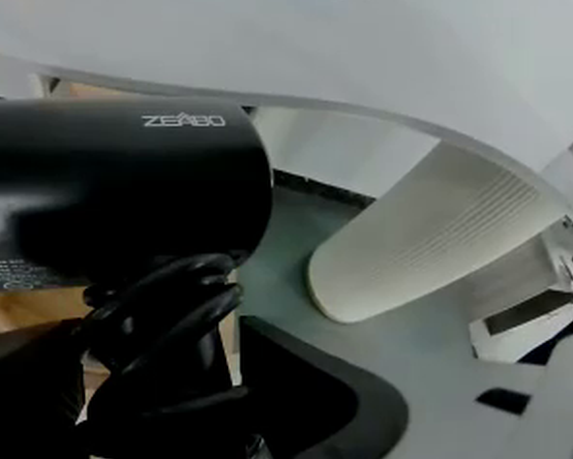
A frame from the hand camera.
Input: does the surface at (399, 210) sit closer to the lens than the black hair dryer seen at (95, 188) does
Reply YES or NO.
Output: NO
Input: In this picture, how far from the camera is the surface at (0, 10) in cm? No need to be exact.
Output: Around 10 centimeters.
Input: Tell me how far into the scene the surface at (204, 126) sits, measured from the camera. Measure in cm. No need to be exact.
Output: Looks like 10 centimeters.
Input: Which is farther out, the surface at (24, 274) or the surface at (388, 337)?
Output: The surface at (388, 337), I'd say.
